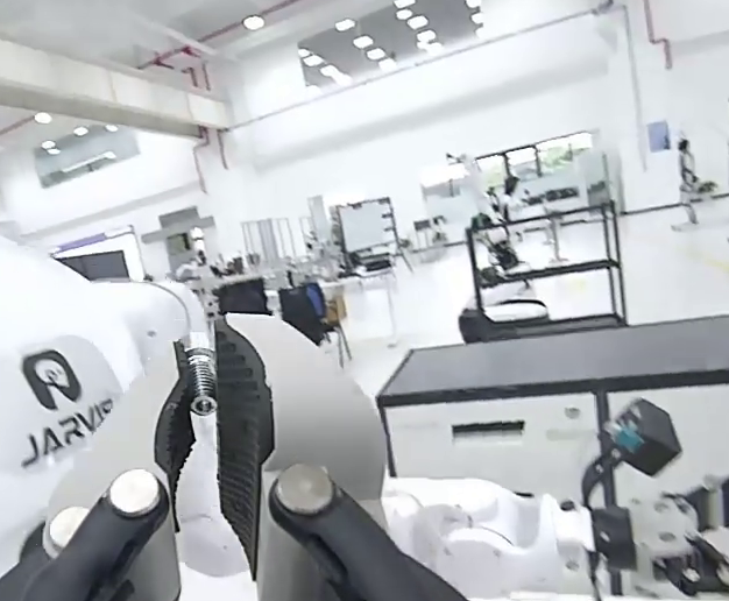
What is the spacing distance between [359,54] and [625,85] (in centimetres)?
308.6

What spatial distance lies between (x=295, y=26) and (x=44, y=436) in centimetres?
780.0

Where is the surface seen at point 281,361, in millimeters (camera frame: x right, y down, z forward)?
(-17, 12, 104)

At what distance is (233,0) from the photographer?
6399mm

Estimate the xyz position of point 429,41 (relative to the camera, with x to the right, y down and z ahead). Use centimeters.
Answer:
(69.2, -313.4, 729.4)

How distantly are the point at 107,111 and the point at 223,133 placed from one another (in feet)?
5.363

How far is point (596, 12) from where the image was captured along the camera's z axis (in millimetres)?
6933

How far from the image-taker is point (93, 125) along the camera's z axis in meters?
6.436

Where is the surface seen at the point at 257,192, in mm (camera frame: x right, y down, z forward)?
(-1490, -1408, 7373)

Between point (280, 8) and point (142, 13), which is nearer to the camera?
point (142, 13)

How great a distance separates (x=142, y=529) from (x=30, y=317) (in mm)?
245

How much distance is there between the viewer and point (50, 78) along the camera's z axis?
5.500 meters

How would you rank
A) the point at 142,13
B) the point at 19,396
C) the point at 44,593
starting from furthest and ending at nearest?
the point at 142,13 > the point at 19,396 > the point at 44,593

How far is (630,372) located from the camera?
960 millimetres

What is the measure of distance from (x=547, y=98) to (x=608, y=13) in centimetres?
105.5

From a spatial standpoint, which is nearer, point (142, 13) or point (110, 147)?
point (142, 13)

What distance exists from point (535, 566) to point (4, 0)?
6410 millimetres

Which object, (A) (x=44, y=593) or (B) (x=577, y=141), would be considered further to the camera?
(B) (x=577, y=141)

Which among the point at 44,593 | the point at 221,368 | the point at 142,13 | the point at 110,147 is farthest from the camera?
the point at 110,147

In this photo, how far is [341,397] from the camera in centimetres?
10.0

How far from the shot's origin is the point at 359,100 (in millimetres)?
7244

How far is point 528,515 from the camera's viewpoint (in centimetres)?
54.6

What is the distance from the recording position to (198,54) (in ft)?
23.542
